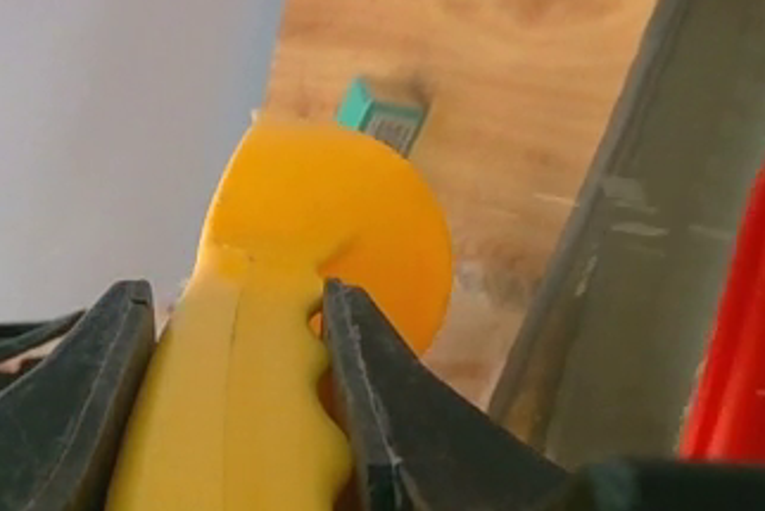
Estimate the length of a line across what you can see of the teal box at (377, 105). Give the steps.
Real span ≈ 6.0 cm
Endpoints: (348, 91), (420, 127)
Span in pixels = √((420 − 348)² + (127 − 91)²) = 80 px
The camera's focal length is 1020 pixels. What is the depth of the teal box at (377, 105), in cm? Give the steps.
Distance = focal length × real span / span in pixels = 1020 × 6.0 / 80 = 76.5 cm
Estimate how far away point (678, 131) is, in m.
0.438
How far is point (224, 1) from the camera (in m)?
1.080
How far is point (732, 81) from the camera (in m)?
0.438
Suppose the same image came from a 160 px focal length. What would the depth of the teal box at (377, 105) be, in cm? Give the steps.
Distance = focal length × real span / span in pixels = 160 × 6.0 / 80 = 12.0 cm
